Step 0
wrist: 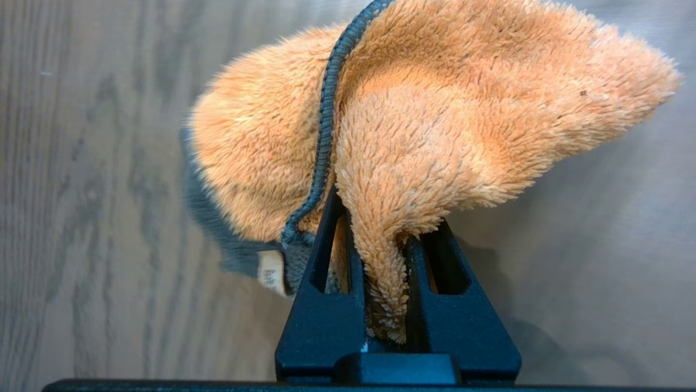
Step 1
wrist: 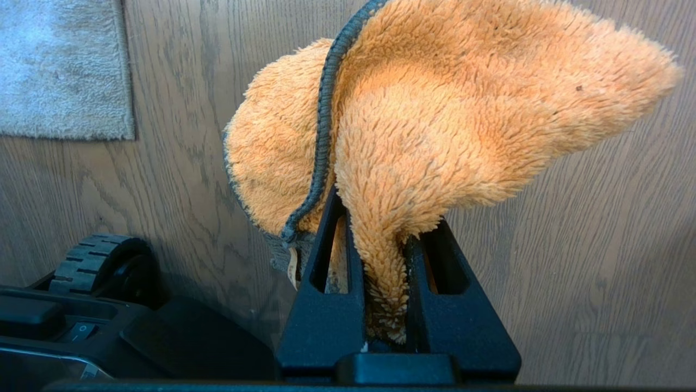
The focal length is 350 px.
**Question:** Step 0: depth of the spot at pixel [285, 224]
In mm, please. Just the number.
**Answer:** 125

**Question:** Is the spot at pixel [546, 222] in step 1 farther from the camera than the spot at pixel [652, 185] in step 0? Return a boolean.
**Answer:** true

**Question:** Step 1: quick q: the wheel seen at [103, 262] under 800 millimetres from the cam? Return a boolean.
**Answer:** true

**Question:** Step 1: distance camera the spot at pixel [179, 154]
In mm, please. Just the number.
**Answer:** 480

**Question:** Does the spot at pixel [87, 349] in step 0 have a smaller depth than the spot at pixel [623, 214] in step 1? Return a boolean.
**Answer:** true

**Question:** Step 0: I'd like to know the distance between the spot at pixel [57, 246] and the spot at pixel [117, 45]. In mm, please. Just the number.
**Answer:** 129

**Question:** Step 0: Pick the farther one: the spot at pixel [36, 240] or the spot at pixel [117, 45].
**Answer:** spot at pixel [36, 240]

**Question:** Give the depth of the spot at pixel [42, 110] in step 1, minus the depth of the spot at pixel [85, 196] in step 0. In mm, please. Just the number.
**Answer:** 256

